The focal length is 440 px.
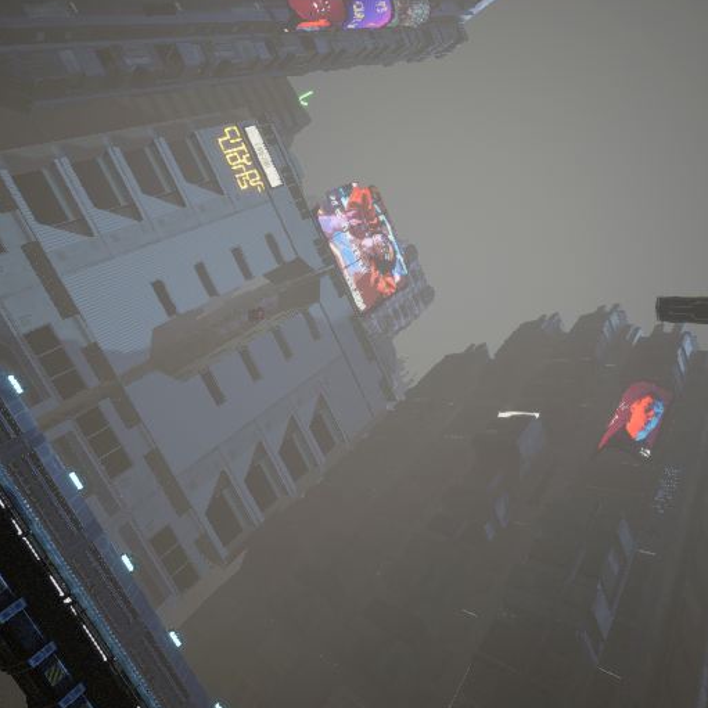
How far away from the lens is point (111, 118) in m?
62.3

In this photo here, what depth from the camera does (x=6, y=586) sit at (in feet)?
34.0

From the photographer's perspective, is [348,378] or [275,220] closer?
[275,220]

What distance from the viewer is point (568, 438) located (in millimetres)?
62168

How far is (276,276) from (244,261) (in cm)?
1380

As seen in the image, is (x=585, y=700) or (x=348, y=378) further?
(x=348, y=378)

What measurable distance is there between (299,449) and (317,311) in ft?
67.6

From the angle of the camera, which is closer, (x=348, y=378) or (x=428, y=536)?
(x=428, y=536)

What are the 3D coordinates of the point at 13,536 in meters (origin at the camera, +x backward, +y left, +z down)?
(-10.28, 7.97, 4.23)

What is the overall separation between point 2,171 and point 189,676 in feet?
158

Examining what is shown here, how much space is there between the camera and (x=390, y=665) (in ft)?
129

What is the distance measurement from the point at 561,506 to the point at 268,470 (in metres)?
35.2

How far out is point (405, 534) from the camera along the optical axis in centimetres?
5821

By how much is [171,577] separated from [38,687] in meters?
45.7

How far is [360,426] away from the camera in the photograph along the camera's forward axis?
71.6 meters

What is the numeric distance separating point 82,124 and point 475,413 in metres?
75.9

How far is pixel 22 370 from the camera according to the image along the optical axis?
42554 millimetres

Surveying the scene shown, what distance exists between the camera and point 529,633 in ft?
123

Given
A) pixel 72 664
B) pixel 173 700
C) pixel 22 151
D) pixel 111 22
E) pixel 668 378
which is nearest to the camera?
pixel 72 664

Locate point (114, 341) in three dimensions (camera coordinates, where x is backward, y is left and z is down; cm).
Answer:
(-4829, 2697, -152)

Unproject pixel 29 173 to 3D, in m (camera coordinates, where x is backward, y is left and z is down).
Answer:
(-44.06, 34.64, -19.25)

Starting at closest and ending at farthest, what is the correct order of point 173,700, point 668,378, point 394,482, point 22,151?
point 173,700 → point 22,151 → point 668,378 → point 394,482

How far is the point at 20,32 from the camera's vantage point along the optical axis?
124 ft
